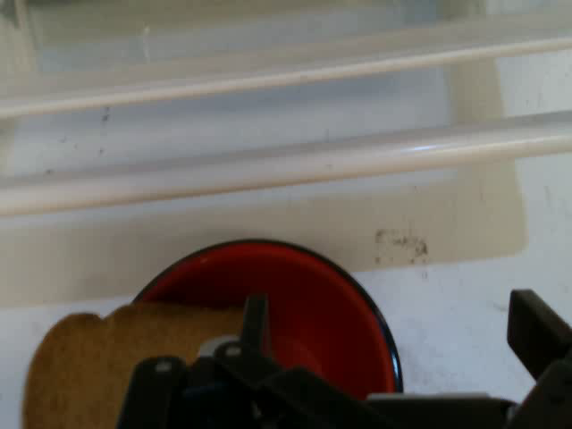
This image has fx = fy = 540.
Input: From where this photo was taken, how far away is the spot at (166,235)? Use cm. Tell me briefly.
Output: Approximately 37.7 cm.
Input: If you measured straight from the spot at (419,231) to the spot at (166,235) with a ruler, what would you get? Use cm. Tell me briefly.
Output: I get 17.3 cm.
Input: Which is nearer to the camera, would you say: the spot at (242,108) or the spot at (109,333)? Tell me briefly.
Output: The spot at (109,333) is closest.
